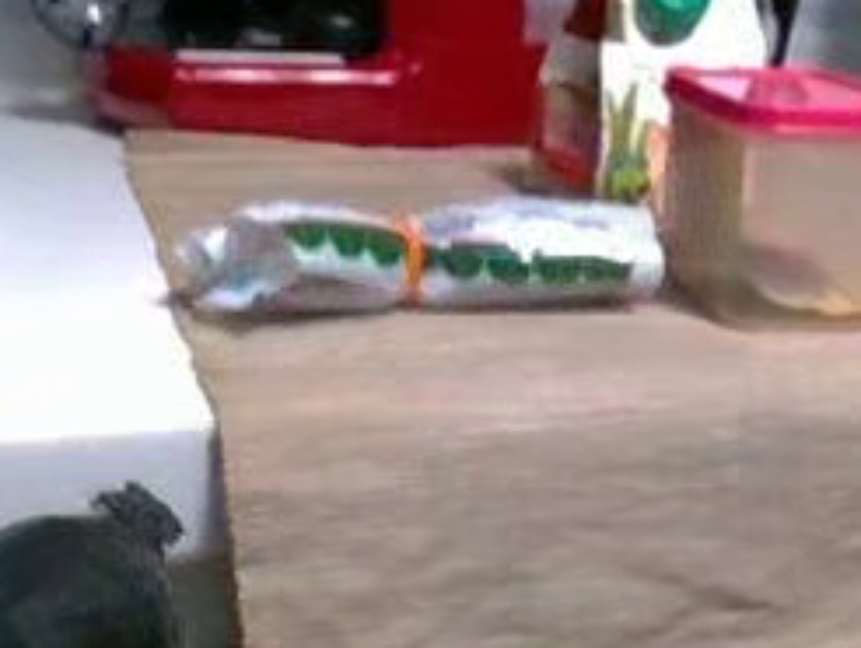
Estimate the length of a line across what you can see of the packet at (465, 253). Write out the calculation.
True size ~ 14.4 cm
Edges: (173, 262), (659, 248)
Size in pixels = sqrt((659 - 173)**2 + (262 - 248)**2) = 486 px
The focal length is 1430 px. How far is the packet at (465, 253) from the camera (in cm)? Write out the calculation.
Distance from the camera = focal length * true size / size in pixels = 1430 * 14.4 / 486 = 42.4 cm
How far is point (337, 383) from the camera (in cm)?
36.9
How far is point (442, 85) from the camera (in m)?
0.680
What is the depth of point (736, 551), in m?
0.387
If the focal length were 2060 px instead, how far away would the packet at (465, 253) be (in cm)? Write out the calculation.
Distance from the camera = focal length * true size / size in pixels = 2060 * 14.4 / 486 = 61.0 cm
